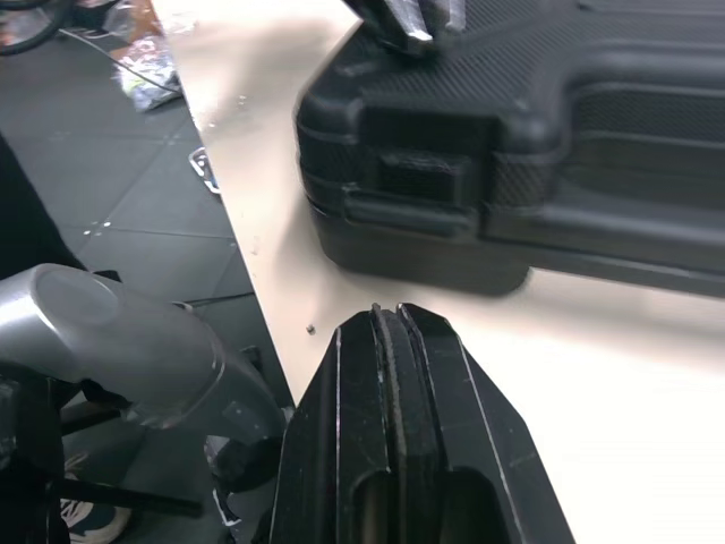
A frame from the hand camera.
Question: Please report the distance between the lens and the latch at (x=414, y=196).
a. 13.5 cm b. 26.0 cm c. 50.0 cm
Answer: a

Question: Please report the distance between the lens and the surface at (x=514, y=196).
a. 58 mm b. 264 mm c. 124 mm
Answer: c

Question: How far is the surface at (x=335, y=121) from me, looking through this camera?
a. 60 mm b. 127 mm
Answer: b

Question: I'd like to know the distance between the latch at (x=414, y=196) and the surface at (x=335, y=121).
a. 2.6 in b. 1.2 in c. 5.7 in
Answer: b

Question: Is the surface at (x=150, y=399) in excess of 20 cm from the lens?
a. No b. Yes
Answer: b

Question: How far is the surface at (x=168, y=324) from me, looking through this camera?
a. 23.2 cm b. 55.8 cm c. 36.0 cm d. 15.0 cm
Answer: c

